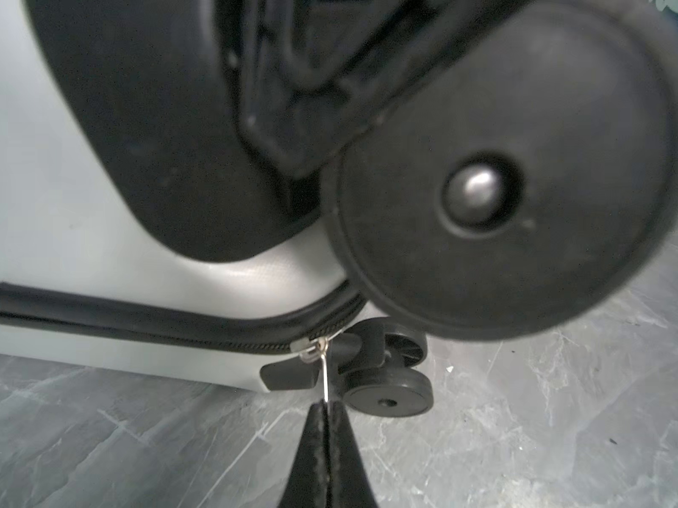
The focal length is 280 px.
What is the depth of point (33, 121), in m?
0.064
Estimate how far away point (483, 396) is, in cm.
21.7
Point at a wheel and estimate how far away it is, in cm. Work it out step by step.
Location: (387, 390)
Edges: (342, 391), (432, 391)
Apparent span = 432 − 342 = 90 px
True span ≈ 5.5 cm
Distance from the camera = focal length × true span / apparent span = 280 × 5.5 / 90 = 17.1 cm
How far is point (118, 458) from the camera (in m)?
0.183
